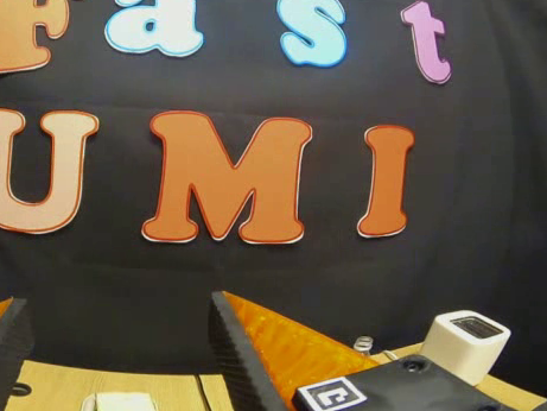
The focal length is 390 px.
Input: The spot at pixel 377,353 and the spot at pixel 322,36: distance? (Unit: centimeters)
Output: 88.6 centimeters
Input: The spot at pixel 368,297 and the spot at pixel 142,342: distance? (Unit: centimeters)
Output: 54.0 centimeters
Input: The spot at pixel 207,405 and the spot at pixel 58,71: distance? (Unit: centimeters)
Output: 82.5 centimeters
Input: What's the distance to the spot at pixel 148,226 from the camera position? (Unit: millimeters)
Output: 695 millimeters
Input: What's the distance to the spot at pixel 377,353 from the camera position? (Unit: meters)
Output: 0.928 meters
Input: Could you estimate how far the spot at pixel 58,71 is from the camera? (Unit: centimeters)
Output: 62.9 centimeters
